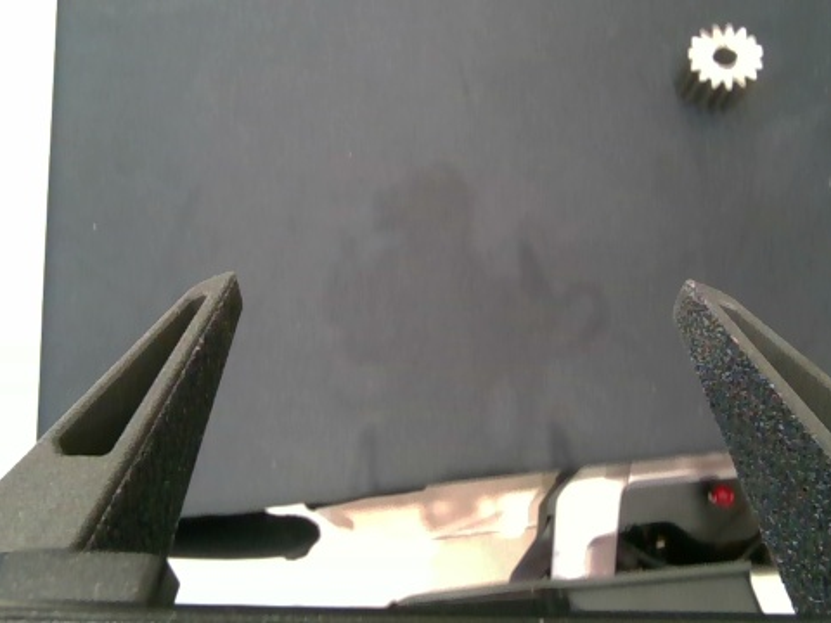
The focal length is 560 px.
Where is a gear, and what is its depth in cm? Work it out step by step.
Pixel: (726, 51)
Endpoints: (688, 58), (755, 75)
Span in the image = sqrt((755 - 688)^2 + (75 - 58)^2) = 69 px
Actual span: about 4.0 cm
Distance from the camera = focal length * actual span / span in the image = 560 * 4.0 / 69 = 32.5 cm
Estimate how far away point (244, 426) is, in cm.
33.5
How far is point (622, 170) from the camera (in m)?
0.351
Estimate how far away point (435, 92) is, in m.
0.374
